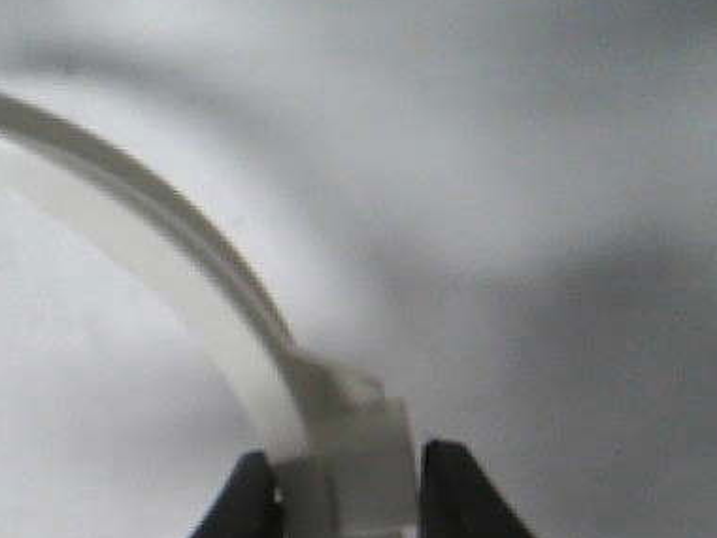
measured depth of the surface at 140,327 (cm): 16.3
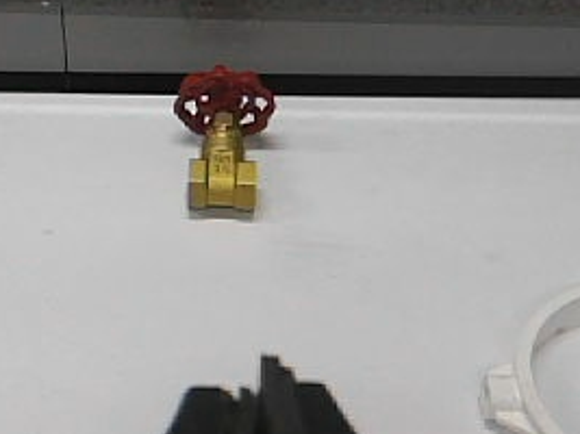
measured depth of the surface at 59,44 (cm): 58.7
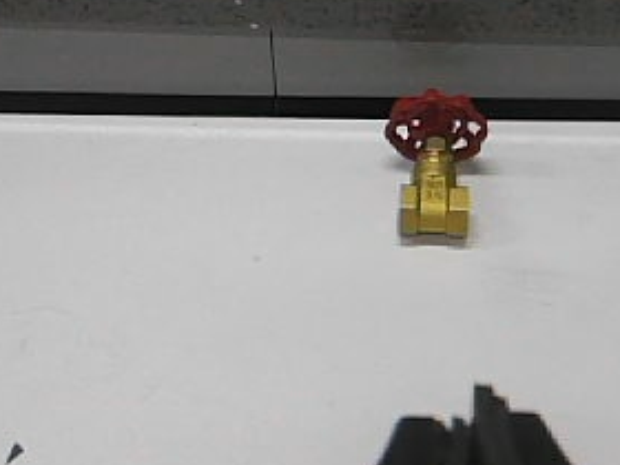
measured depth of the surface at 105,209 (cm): 55.4
